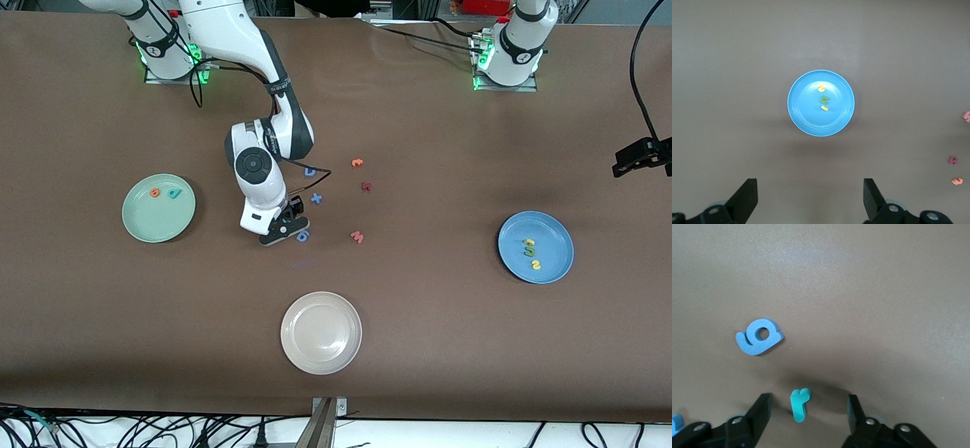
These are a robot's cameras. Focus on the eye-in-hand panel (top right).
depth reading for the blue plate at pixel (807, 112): 55.0 centimeters
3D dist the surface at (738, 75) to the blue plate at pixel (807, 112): 23.5 centimeters
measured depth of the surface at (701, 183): 59.7 centimeters
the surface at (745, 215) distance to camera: 12.8 centimeters
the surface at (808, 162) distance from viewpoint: 58.7 centimeters
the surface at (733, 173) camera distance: 59.2 centimeters
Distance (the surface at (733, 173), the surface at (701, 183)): 11.5 centimeters
